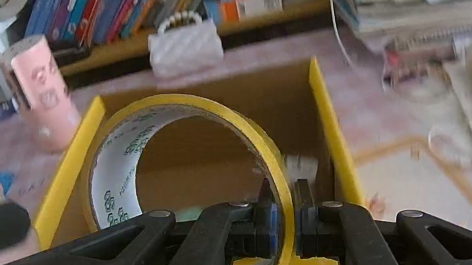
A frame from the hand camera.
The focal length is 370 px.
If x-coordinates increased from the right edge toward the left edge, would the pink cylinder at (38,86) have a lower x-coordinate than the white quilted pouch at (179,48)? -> no
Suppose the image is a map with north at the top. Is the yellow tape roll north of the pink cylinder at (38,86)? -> no
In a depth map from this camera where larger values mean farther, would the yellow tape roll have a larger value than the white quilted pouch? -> no
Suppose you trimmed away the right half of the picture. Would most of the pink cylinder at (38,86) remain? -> yes
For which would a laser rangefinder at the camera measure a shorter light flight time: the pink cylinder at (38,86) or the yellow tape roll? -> the yellow tape roll
